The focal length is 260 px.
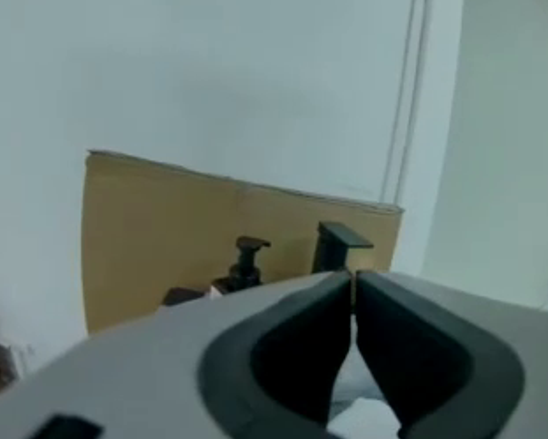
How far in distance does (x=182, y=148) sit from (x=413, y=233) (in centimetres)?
48.5

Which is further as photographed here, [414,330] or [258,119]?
[258,119]

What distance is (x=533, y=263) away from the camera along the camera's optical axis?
87.3 centimetres

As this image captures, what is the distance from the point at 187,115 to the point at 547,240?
148.9 cm

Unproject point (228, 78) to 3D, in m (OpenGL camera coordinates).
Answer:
(-0.094, 0.248, -0.448)

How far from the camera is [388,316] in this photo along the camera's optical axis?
8.9 centimetres

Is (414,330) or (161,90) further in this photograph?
(161,90)

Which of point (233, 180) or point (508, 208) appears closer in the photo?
point (233, 180)

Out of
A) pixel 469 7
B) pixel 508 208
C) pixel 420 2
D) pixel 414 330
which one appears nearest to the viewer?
pixel 414 330

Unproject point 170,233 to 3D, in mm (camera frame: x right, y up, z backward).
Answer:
(-185, -29, -495)

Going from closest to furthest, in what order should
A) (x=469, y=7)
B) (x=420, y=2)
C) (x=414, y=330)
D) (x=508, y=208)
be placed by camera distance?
(x=414, y=330) → (x=420, y=2) → (x=469, y=7) → (x=508, y=208)

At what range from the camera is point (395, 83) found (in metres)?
0.456

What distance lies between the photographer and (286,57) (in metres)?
0.438

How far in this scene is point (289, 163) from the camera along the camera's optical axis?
492 mm

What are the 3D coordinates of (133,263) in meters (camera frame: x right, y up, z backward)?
(-0.262, -0.089, -0.511)

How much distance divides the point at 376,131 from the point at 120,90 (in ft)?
1.642

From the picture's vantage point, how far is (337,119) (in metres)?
0.473

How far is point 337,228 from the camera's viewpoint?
40.4 cm

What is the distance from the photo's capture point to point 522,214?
78.4 cm

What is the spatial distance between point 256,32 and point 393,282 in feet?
1.640

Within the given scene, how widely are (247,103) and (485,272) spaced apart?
1013 mm

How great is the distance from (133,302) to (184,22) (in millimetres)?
535

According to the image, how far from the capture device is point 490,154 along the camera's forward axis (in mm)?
689
